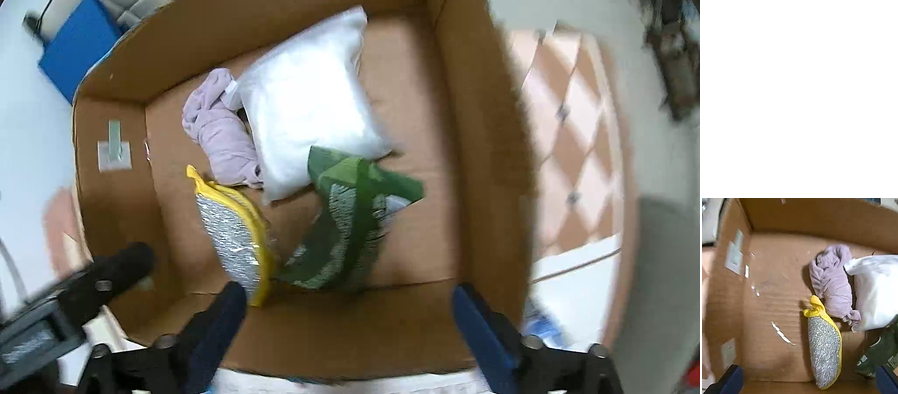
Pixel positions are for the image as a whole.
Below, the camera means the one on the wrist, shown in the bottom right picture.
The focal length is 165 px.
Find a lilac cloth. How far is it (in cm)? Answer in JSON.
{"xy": [834, 283], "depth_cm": 21.0}
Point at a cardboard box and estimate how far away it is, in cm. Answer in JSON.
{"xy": [850, 216], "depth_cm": 17.6}
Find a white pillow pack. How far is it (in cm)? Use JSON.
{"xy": [885, 288], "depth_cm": 20.2}
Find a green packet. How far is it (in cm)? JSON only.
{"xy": [888, 347], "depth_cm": 21.3}
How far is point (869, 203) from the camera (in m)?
0.14
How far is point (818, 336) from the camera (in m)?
0.22
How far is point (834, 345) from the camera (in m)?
0.22
